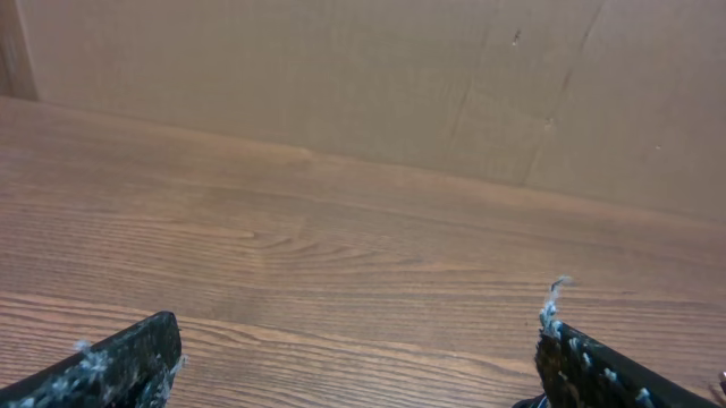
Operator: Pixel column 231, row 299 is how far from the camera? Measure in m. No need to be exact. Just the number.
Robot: 0.31
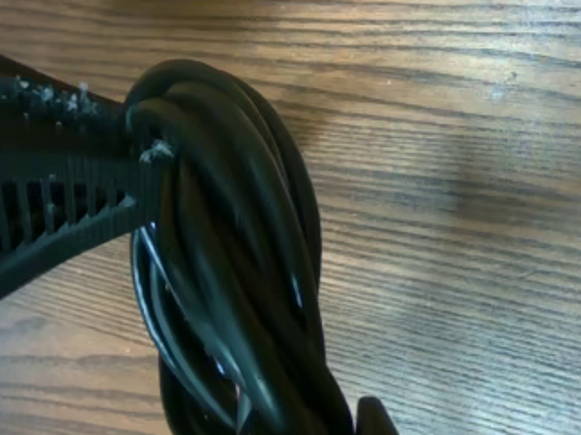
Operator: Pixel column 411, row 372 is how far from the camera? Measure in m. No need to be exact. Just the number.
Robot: 0.21
